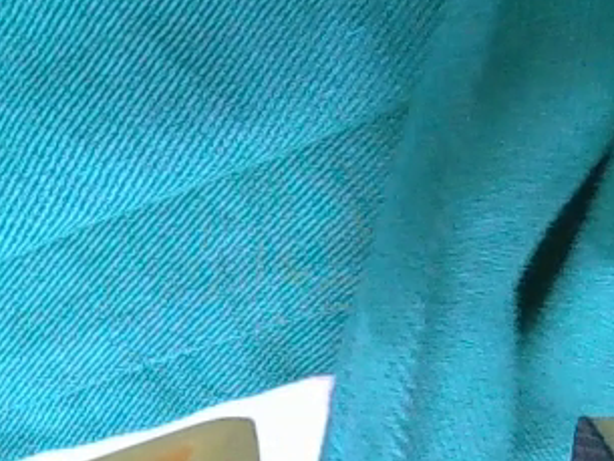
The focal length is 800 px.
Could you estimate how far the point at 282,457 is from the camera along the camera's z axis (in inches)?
7.39

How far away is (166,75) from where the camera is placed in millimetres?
138

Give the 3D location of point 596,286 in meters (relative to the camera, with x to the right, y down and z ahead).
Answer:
(0.048, 0.010, 0.129)

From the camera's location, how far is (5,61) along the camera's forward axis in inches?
5.61

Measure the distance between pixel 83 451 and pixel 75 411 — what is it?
12 mm

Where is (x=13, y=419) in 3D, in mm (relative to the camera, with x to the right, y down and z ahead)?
(-64, 41, 188)

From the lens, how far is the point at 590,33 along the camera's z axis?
11.3 centimetres

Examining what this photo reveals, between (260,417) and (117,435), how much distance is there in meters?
0.031

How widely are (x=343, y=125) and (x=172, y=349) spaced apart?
0.063 m

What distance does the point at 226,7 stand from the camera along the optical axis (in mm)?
130

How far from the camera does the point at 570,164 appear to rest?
12.1 centimetres

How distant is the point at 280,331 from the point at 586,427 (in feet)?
0.282

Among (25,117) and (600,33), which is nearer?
(600,33)

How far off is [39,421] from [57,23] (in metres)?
0.092

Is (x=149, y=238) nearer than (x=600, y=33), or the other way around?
(x=600, y=33)

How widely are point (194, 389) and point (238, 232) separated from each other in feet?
0.134

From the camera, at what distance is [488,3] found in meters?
0.113

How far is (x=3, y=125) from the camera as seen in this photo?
0.490ft

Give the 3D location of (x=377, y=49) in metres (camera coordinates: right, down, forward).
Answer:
(0.012, -0.030, 0.129)

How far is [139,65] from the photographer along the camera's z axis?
13.8cm
